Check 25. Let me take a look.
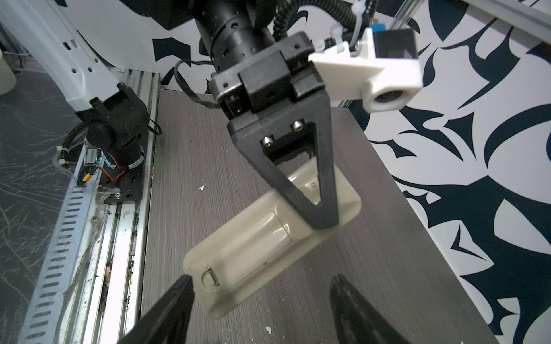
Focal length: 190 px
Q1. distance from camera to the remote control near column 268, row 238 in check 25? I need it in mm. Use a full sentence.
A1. The estimated depth of the remote control near column 268, row 238 in check 25 from the camera is 130 millimeters.

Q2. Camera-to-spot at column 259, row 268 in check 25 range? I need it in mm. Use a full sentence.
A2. The spot at column 259, row 268 in check 25 sits 129 millimeters from the camera.

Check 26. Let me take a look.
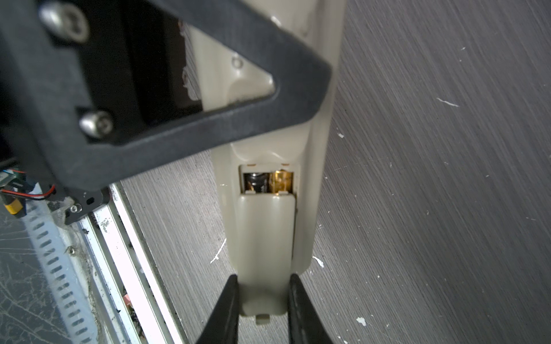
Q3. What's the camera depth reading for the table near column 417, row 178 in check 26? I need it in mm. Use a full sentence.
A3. From where the picture was taken, the table near column 417, row 178 in check 26 is about 208 millimeters away.

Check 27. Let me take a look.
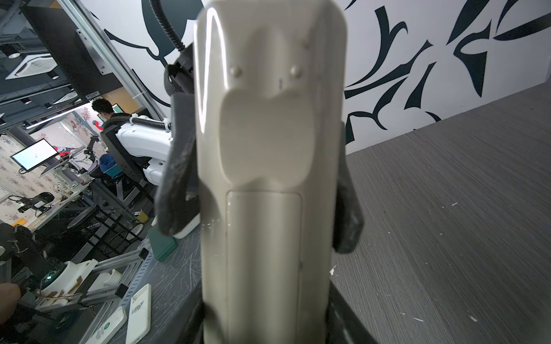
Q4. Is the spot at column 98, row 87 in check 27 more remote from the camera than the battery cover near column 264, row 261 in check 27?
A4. Yep.

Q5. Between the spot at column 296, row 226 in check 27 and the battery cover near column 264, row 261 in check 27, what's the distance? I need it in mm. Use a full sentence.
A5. The spot at column 296, row 226 in check 27 and the battery cover near column 264, row 261 in check 27 sit about 15 millimeters from each other.

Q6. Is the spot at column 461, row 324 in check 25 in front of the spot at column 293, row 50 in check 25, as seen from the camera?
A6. Nope.

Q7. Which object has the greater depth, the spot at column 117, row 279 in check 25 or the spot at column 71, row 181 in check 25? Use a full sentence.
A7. Of the spot at column 117, row 279 in check 25 and the spot at column 71, row 181 in check 25, the one sitting further away is the spot at column 71, row 181 in check 25.

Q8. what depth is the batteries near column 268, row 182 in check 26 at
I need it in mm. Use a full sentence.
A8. The distance from the camera to the batteries near column 268, row 182 in check 26 comes out to 73 millimeters.

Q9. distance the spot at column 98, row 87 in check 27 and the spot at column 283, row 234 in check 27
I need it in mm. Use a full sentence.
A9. From the spot at column 98, row 87 in check 27 to the spot at column 283, row 234 in check 27 it is 796 millimeters.

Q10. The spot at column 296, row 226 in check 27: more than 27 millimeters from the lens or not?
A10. Yep.

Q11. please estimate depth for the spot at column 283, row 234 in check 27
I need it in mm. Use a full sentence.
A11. In camera coordinates, the spot at column 283, row 234 in check 27 has a depth of 61 millimeters.

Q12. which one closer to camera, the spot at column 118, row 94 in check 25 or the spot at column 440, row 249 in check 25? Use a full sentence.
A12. The nearer to the camera, of the spot at column 118, row 94 in check 25 and the spot at column 440, row 249 in check 25, is the spot at column 118, row 94 in check 25.

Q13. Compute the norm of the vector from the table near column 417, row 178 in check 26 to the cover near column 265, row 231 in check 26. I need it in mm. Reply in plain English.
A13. Straight-line distance, the table near column 417, row 178 in check 26 to the cover near column 265, row 231 in check 26: 215 millimeters.

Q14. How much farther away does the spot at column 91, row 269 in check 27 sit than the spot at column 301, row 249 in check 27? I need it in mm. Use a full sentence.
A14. The range offset of the spot at column 91, row 269 in check 27 beyond the spot at column 301, row 249 in check 27 is 672 millimeters.

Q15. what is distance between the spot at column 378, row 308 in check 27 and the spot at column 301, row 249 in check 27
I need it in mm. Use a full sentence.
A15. The 3D distance between the spot at column 378, row 308 in check 27 and the spot at column 301, row 249 in check 27 comes to 324 millimeters.

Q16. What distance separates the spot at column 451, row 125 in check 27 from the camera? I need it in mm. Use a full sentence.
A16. The distance from the camera to the spot at column 451, row 125 in check 27 comes out to 477 millimeters.

